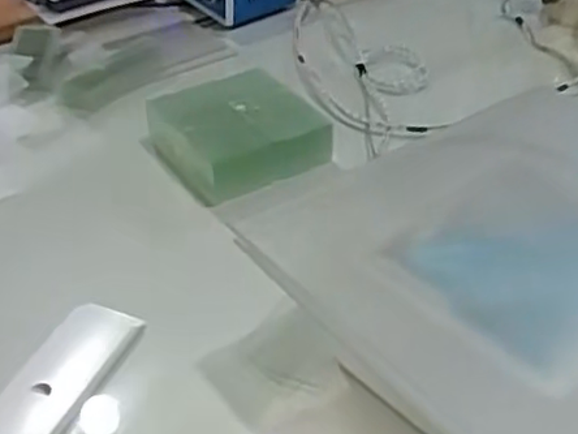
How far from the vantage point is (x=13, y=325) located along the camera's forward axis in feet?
1.987

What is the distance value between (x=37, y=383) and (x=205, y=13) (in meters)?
0.643

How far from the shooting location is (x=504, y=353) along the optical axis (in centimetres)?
48.1

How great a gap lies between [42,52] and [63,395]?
0.504m

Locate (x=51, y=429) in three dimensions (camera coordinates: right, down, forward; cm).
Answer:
(-16.5, 14.7, 53.1)

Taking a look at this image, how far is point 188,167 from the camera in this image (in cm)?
76.5

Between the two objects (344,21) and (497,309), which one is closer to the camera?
(497,309)

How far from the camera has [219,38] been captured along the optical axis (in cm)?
100.6

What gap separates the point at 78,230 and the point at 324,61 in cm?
39.3

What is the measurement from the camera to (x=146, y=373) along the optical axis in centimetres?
57.6

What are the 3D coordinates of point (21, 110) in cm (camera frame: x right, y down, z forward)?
(-29.4, -11.7, 84.8)

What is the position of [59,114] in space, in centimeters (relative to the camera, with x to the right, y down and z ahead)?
(-25.2, -11.2, 84.8)

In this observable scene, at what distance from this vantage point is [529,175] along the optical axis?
58.6 centimetres

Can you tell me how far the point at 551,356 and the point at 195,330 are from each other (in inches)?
10.67

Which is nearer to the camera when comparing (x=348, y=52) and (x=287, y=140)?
(x=287, y=140)

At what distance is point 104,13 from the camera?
101.6 cm

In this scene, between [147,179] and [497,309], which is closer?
[497,309]

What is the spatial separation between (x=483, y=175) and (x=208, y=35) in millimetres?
531

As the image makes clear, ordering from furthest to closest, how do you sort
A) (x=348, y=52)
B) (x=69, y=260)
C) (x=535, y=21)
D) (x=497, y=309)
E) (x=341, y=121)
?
(x=535, y=21), (x=348, y=52), (x=341, y=121), (x=69, y=260), (x=497, y=309)

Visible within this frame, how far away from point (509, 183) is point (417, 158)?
7.5 centimetres

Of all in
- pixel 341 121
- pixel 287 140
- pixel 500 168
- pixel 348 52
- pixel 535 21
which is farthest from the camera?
pixel 535 21

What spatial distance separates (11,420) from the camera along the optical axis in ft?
1.734

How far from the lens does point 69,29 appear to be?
999mm
